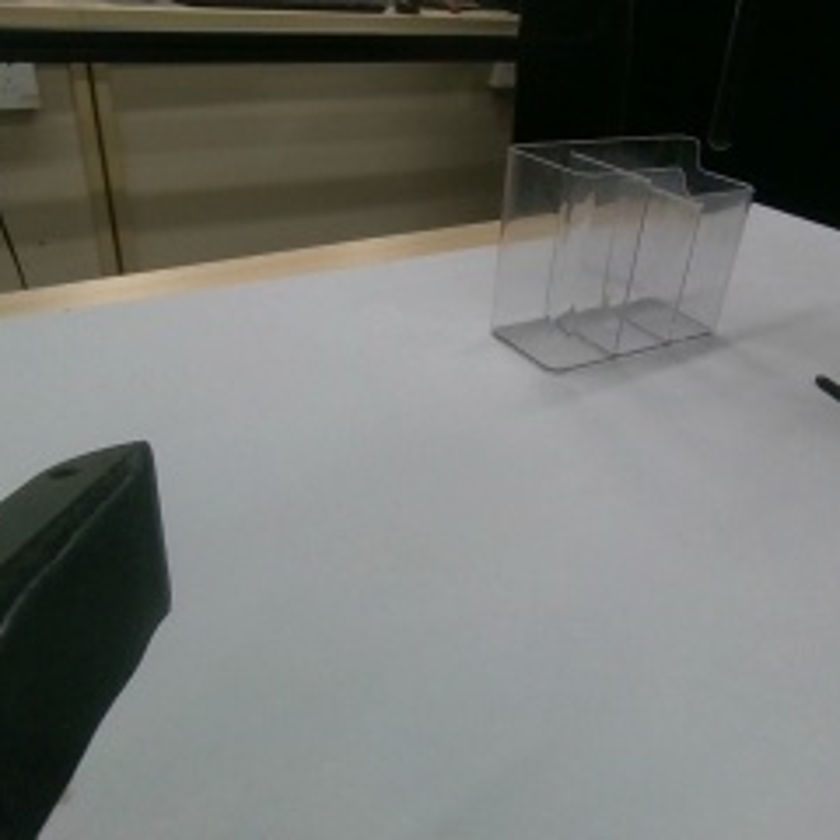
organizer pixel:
(614, 246)
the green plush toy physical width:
not in frame
